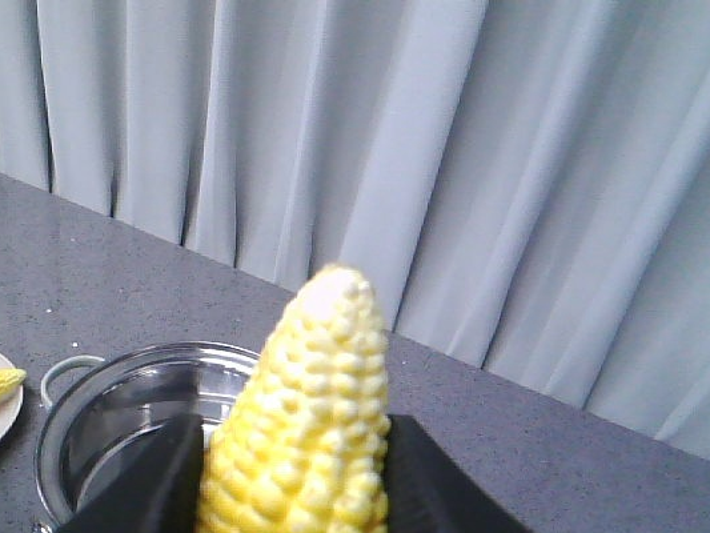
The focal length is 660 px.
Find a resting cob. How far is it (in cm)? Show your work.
Location: (292, 499)
Edge pixels: (209, 451), (384, 454)
Size in the image = sqrt((384 - 209)^2 + (454 - 451)^2) = 175 px
Physical size ≈ 2.9 cm
Distance = focal length * physical size / size in the image = 660 * 2.9 / 175 = 10.9 cm
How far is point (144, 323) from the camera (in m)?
0.841
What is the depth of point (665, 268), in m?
0.691
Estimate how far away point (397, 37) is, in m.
0.714
